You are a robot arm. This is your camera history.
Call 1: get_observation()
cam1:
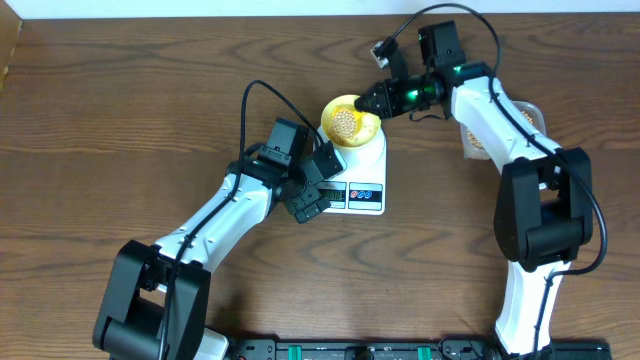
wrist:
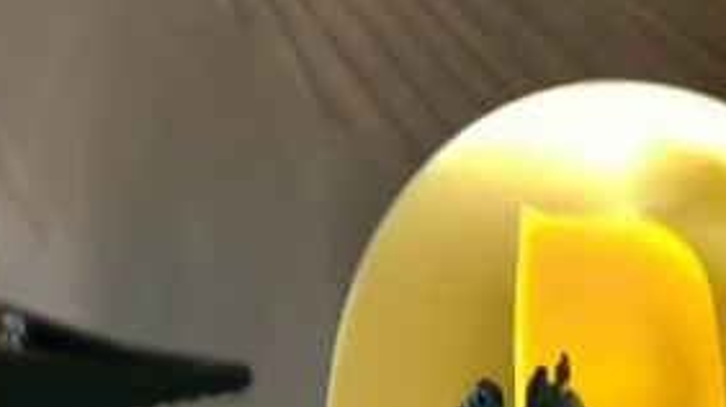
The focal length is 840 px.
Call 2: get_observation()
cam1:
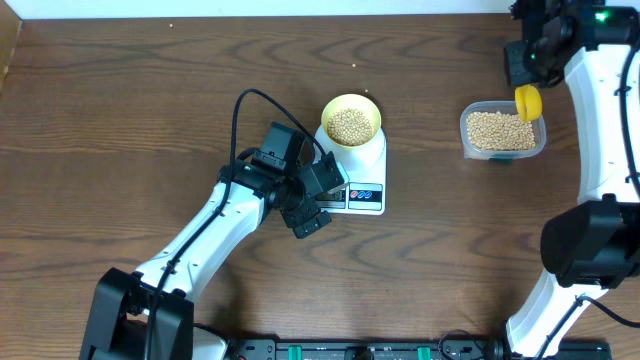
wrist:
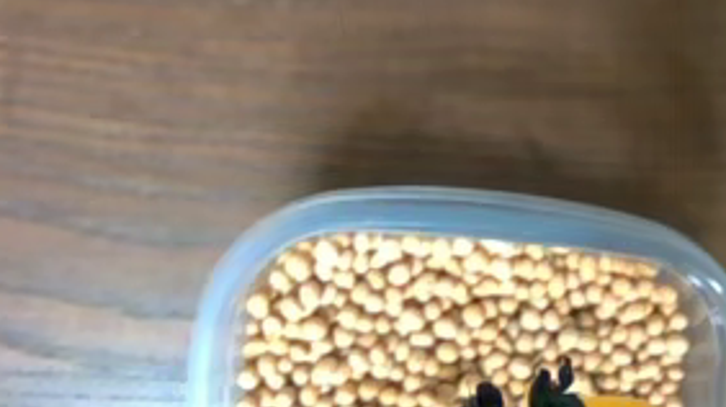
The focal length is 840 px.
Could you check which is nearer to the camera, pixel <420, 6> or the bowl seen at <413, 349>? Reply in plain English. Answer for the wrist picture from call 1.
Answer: The bowl seen at <413, 349>, by the look of it.
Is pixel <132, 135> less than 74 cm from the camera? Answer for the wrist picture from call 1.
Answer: Yep
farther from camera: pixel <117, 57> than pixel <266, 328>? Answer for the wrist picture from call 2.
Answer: Yep
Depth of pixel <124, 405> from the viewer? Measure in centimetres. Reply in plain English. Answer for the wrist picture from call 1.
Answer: That's 22.2 cm.
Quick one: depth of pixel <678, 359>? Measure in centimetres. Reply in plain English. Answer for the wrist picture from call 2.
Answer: It's about 25.9 cm away.
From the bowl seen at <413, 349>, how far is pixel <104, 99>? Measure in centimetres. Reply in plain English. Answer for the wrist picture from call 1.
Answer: Roughly 34.4 cm.
